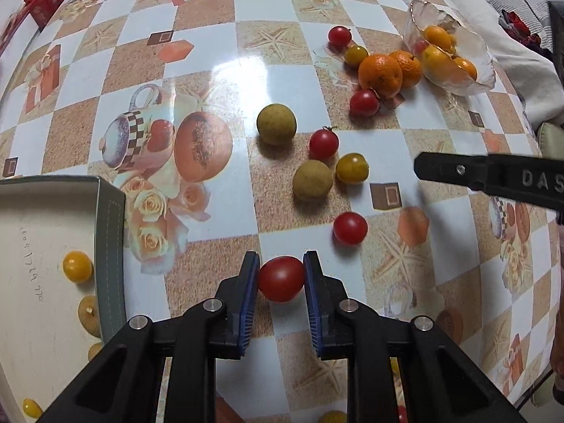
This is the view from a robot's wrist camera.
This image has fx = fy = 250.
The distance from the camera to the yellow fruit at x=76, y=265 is 11 centimeters.
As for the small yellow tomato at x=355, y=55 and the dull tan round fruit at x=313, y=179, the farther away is the small yellow tomato.
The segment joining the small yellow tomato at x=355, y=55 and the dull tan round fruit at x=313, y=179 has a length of 12 centimeters.
